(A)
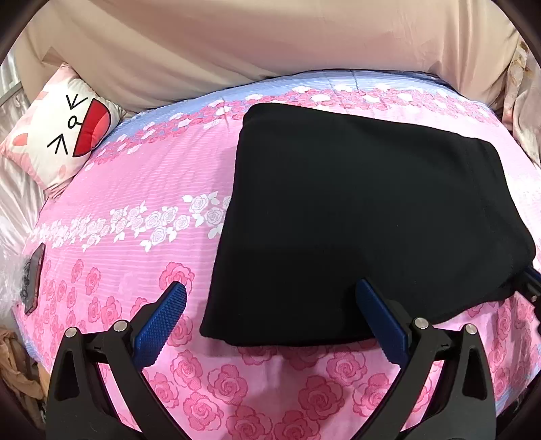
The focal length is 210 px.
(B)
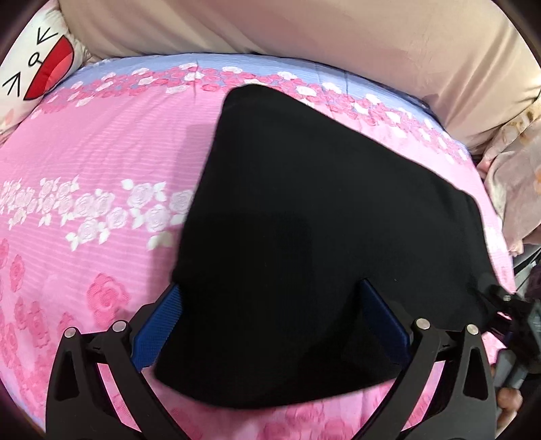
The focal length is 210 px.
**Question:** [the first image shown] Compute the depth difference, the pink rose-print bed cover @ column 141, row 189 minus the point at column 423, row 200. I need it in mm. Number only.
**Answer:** 136

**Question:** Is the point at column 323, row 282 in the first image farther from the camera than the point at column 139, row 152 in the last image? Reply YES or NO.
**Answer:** NO

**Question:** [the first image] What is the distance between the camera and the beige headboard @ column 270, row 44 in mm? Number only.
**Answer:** 309

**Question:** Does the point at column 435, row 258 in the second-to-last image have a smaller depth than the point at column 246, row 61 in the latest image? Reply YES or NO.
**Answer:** YES

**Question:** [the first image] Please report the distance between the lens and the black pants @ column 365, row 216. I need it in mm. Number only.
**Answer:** 123

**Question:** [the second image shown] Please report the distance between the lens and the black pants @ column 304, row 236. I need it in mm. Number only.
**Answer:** 112

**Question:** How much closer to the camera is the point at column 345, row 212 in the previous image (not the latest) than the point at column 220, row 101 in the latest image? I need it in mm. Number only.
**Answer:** 111

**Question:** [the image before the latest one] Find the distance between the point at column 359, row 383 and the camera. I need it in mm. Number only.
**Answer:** 95

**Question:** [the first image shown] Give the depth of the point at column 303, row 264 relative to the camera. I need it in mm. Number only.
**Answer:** 113

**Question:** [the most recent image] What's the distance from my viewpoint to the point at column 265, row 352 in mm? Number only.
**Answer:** 89

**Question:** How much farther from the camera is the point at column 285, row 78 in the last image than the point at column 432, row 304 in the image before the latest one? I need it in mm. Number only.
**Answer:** 225

